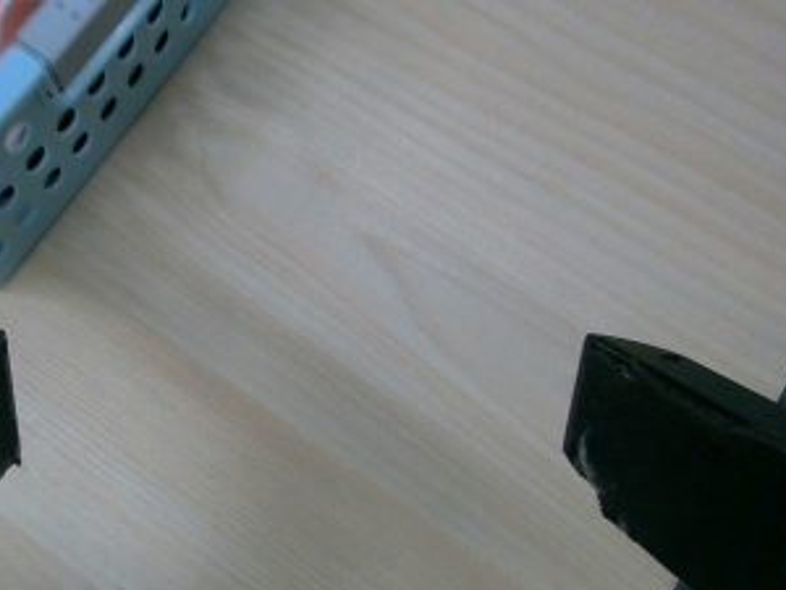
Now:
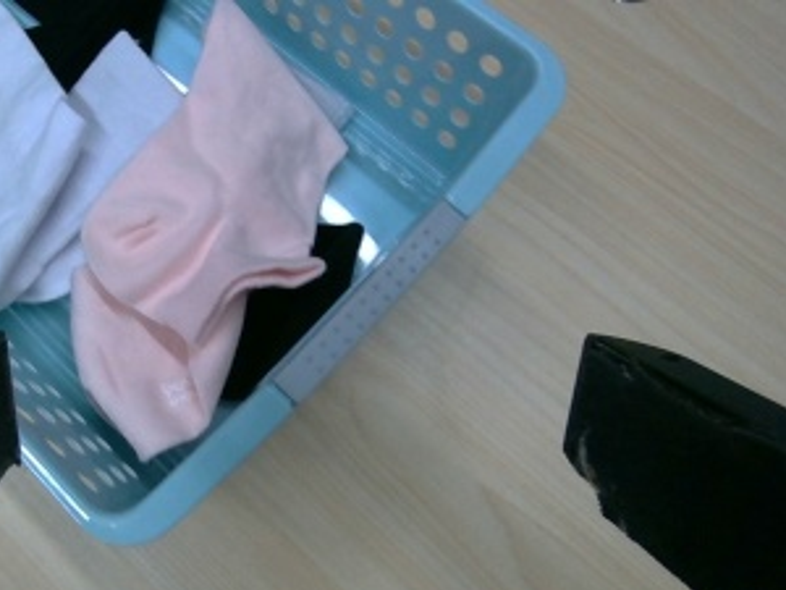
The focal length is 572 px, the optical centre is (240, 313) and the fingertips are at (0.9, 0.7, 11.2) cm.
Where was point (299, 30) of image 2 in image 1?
out of view
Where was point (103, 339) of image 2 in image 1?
out of view
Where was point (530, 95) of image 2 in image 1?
out of view
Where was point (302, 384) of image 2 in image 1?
[54, 34]
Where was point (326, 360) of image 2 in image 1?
[80, 2]
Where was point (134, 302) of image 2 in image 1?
out of view
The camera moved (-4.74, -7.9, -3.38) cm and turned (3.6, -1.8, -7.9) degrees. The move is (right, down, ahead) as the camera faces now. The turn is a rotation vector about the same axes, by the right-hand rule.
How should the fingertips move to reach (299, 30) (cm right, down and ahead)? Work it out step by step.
In image 1: out of view, so can't triangulate
Depth ≈ 26.4 cm
Right of the camera ≈ 2.8 cm
Down from the camera ≈ -13.2 cm
Offset = (right, down, depth) − fingertips = (2.8, -13.2, 26.4) − (0.9, 0.7, 11.2) = (1.9, -13.9, 15.2) cm
Between the fingers? no
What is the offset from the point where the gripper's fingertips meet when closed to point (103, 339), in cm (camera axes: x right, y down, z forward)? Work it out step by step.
In image 1: out of view, so can't triangulate
Depth ≈ 21.4 cm
Right of the camera = (x − centre x) × depth / focal length = (103 − 240) × 21.4 / 572 = -5.1 cm
Down from the camera = (y − centre y) × depth / focal length = (339 − 313) × 21.4 / 572 = 1.0 cm
Offset = (right, down, depth) − fingertips = (-5.1, 1.0, 21.4) − (0.9, 0.7, 11.2) = (-6.0, 0.3, 10.2) cm
Between the fingers? no
